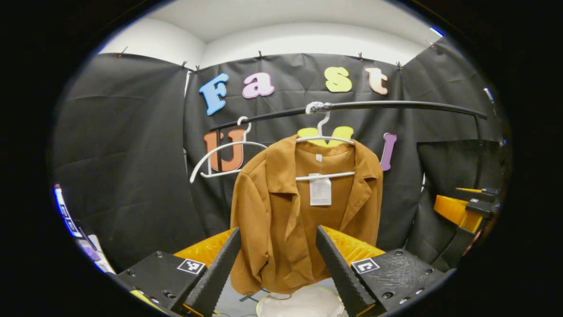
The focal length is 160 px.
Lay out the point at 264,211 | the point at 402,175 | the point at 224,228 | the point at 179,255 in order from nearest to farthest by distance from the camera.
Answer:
the point at 179,255, the point at 264,211, the point at 402,175, the point at 224,228

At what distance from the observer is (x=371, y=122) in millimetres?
779

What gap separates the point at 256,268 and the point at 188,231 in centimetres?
88.0

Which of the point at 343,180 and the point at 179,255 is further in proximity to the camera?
the point at 343,180

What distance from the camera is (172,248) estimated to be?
684 millimetres

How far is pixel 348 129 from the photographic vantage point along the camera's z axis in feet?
2.635

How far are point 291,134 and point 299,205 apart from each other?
0.656 meters

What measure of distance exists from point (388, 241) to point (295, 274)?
36.21 inches

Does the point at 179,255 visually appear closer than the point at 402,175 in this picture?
Yes

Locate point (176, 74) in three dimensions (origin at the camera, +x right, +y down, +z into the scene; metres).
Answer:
(-0.826, -0.755, 0.810)

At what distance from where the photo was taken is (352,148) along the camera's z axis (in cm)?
33.0

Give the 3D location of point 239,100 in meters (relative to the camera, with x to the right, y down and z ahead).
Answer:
(-0.273, -0.428, 0.902)

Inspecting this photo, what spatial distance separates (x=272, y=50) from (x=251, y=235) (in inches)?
48.32

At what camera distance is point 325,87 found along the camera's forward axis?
0.816 meters

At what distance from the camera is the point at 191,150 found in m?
0.930

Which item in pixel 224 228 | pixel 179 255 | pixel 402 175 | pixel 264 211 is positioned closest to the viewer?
pixel 179 255

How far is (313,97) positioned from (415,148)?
0.764m

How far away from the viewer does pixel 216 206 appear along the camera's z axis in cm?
95.6

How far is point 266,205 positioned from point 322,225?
16.4cm

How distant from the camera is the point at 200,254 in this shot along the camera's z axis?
7.7 centimetres

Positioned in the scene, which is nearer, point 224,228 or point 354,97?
point 354,97

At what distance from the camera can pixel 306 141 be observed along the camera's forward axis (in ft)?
1.059

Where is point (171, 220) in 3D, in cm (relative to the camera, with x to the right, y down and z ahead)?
(-74.9, 46.6, 75.5)
